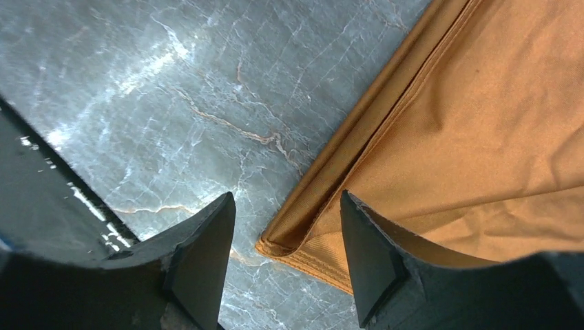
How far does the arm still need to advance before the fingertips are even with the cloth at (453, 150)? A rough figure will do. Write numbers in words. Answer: four centimetres
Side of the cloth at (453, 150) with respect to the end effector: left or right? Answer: right
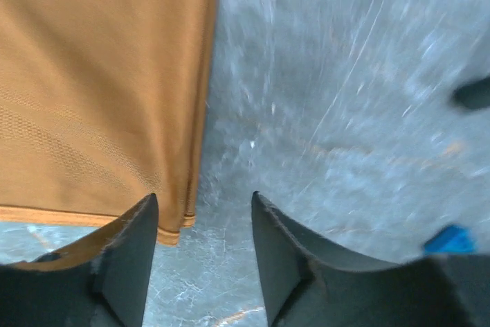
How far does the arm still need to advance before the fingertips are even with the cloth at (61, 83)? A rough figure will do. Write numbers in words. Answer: five centimetres
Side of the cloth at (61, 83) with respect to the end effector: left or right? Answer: left
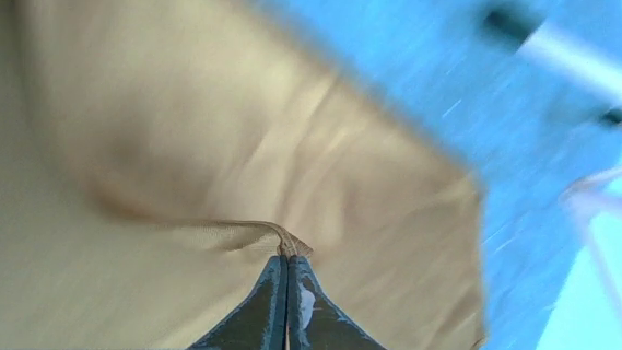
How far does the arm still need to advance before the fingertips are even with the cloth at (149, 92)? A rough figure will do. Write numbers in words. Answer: four centimetres
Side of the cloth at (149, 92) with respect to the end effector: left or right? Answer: left
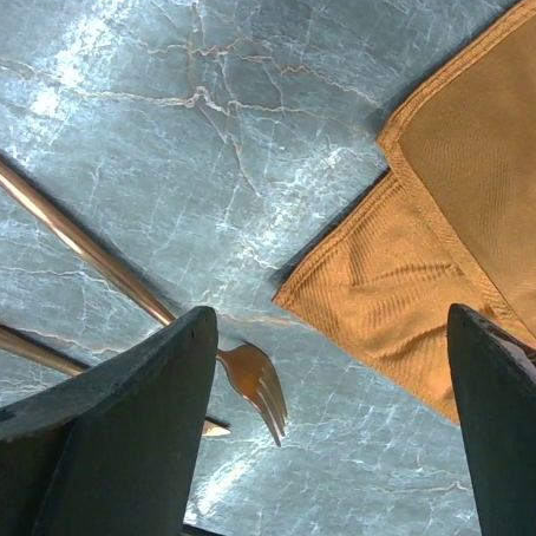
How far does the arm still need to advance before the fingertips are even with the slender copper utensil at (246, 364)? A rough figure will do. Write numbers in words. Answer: three centimetres
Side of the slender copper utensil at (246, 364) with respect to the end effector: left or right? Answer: left
